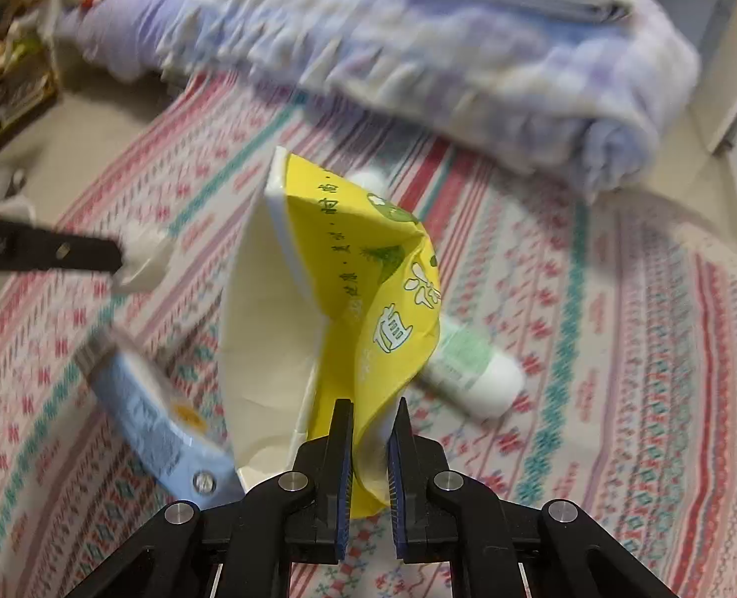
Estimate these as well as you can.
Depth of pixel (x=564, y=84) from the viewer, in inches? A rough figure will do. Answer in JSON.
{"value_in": 7}

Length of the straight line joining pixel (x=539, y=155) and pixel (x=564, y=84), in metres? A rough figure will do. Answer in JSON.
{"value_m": 0.07}

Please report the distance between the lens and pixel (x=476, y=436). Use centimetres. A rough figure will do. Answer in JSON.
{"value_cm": 17}

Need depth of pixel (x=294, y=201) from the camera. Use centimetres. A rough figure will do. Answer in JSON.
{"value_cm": 9}

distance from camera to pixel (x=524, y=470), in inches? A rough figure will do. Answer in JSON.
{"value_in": 6}

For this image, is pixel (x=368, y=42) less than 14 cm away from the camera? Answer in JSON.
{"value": false}

